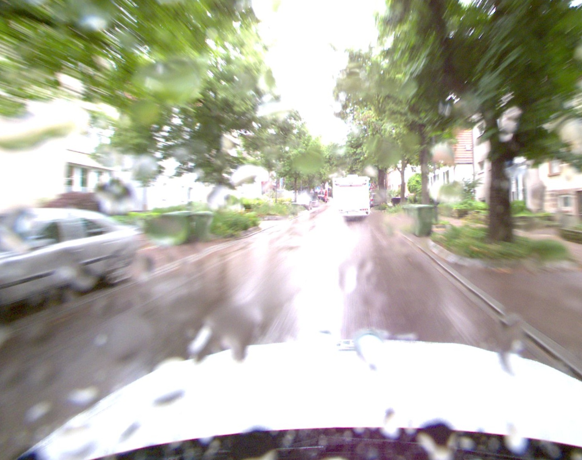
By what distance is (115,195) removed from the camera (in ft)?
57.0

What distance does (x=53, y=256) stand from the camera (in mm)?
6021

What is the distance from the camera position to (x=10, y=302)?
18.3 feet

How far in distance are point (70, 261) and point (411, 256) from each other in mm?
6723

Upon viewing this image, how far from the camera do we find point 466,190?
2465 centimetres

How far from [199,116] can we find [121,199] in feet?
15.8

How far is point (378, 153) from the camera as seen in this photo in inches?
974

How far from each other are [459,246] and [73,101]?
8686mm

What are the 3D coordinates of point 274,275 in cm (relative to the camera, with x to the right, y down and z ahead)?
(-25, 85, 774)

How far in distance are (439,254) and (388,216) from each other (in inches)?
568

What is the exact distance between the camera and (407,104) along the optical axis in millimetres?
10186

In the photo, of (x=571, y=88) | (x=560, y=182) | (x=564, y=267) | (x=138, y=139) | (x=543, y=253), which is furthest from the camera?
(x=560, y=182)

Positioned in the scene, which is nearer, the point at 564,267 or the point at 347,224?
the point at 564,267

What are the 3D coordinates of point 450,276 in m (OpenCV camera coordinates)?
(2.99, 0.85, 6.83)

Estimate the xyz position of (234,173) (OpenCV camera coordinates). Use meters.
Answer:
(-2.40, -2.59, 17.76)

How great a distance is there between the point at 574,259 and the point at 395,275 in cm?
391

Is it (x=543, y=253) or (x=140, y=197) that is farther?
(x=140, y=197)

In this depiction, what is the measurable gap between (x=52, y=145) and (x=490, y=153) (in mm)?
17803

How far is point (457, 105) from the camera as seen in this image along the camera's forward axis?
7.78 meters

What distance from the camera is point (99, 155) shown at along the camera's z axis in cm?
1678

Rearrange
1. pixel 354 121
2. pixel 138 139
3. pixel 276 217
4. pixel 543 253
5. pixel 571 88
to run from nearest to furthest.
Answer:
1. pixel 543 253
2. pixel 571 88
3. pixel 138 139
4. pixel 276 217
5. pixel 354 121

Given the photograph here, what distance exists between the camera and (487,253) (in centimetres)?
733

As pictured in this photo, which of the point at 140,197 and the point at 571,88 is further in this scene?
the point at 140,197
